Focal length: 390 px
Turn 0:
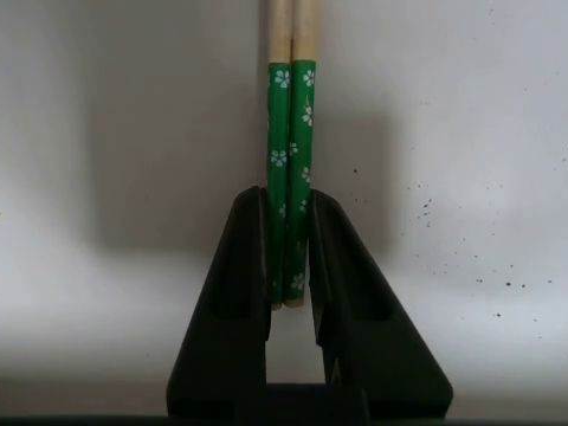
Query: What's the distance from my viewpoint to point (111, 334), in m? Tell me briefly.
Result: Approximately 0.136 metres.
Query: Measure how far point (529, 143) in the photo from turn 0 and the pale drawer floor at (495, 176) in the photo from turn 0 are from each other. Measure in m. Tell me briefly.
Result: About 0.015 metres, straight-line.
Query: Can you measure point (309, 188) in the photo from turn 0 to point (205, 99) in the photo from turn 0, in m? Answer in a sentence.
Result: I get 0.044 metres.
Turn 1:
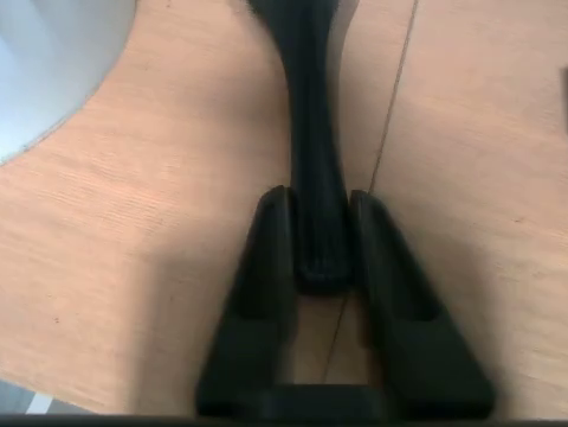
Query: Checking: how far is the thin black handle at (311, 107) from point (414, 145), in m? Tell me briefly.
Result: Approximately 0.044 metres.
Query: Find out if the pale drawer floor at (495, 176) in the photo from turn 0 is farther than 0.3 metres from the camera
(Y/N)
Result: N
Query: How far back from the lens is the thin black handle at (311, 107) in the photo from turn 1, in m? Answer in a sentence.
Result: Its depth is about 0.144 metres.
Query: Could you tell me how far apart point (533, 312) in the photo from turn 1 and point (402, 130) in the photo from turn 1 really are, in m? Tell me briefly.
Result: roughly 0.082 metres
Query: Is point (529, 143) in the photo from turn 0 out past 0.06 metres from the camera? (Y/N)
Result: Y
